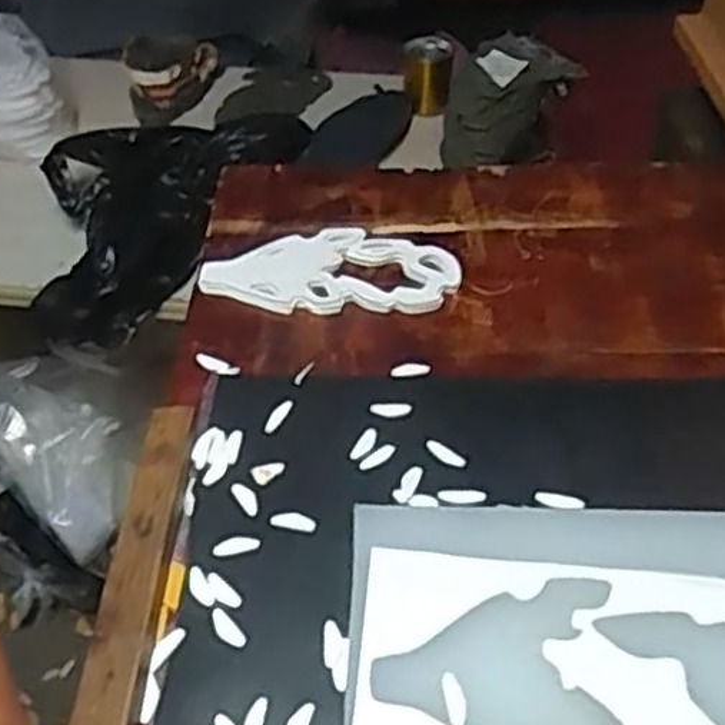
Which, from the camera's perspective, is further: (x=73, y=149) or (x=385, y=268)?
(x=73, y=149)

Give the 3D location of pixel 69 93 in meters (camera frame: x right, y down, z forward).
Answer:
(-0.430, -0.394, 1.313)

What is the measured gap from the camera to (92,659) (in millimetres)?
551

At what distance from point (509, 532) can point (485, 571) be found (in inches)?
1.31

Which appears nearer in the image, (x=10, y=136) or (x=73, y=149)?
(x=73, y=149)

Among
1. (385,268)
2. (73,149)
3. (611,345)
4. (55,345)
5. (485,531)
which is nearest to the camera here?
(485,531)

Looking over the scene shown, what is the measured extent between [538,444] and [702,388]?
0.474ft

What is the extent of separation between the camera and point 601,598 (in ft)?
1.852

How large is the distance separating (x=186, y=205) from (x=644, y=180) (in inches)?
20.87

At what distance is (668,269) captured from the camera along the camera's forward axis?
82.3 centimetres

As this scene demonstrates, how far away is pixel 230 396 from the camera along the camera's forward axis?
73.4 centimetres

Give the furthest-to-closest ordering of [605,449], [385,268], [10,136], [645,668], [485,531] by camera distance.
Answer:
[10,136]
[385,268]
[605,449]
[485,531]
[645,668]

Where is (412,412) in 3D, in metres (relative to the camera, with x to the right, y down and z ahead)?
(0.038, 0.037, 0.708)

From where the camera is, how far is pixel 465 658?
0.537 metres

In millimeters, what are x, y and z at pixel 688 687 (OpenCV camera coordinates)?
(176, 174, 524)

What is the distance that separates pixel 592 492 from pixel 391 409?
0.160m

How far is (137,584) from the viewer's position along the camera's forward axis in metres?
0.585

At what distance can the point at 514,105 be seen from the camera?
3.464 ft

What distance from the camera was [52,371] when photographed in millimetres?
1353

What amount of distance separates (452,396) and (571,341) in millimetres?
116

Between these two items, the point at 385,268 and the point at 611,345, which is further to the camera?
the point at 385,268

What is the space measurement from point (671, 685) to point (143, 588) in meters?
0.311

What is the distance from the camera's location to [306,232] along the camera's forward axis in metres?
0.875
